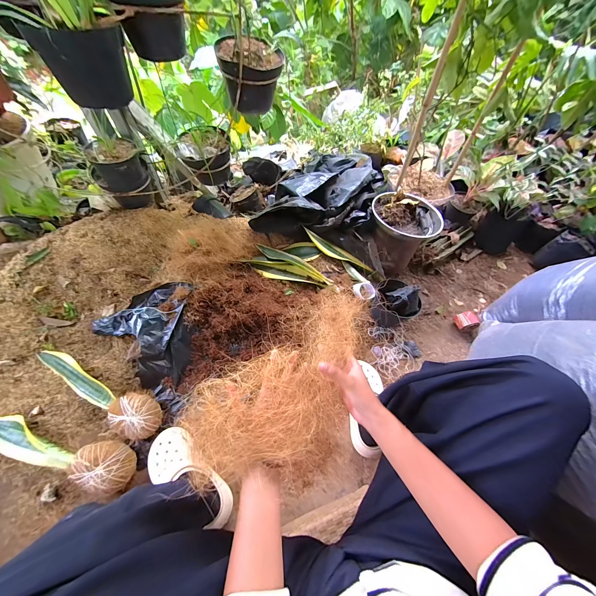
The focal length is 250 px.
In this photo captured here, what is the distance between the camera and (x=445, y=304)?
0.987m

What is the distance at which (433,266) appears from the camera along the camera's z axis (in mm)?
1087

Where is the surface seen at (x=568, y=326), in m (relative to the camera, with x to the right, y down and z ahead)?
(0.600, 0.064, 0.557)

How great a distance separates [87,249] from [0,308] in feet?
0.862

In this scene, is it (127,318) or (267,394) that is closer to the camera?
(267,394)

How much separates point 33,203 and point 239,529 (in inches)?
45.15

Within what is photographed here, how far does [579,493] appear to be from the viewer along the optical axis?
463 millimetres

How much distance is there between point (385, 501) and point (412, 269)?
0.872m

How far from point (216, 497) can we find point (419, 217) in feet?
3.352

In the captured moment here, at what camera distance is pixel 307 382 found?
1.289 ft

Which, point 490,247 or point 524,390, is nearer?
point 524,390

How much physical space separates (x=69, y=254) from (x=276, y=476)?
0.895 m

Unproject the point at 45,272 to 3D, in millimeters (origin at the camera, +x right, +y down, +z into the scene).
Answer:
(-760, -76, 756)

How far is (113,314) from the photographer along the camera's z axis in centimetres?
76.0

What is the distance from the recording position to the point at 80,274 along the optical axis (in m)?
0.777

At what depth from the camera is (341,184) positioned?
3.315ft

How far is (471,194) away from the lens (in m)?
1.144

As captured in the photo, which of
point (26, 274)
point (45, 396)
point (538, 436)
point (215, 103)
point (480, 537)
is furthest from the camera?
point (215, 103)

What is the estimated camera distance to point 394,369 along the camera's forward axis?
808 mm

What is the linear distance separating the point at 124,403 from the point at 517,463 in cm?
80.1

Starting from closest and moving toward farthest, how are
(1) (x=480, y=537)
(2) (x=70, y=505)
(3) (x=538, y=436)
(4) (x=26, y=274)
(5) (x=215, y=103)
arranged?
(1) (x=480, y=537) < (3) (x=538, y=436) < (2) (x=70, y=505) < (4) (x=26, y=274) < (5) (x=215, y=103)

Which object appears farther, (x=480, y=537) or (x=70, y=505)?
(x=70, y=505)

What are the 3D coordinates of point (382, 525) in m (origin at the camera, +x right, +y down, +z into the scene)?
(0.130, 0.352, 0.388)
